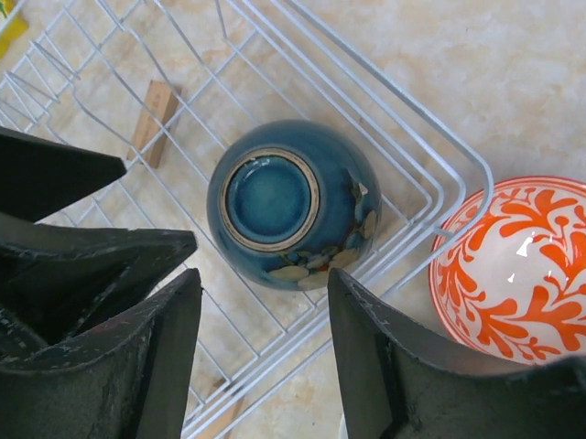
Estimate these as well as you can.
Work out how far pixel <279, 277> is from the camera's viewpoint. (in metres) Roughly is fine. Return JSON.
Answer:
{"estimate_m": 0.24}
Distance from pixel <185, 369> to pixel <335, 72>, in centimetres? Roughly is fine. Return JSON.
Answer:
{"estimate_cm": 27}
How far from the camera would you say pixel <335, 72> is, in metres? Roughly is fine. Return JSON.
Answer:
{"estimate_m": 0.32}
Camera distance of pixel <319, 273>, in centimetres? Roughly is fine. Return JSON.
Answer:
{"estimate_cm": 24}
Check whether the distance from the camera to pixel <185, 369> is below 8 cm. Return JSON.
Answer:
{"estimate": false}
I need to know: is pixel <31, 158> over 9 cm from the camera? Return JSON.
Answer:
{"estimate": true}
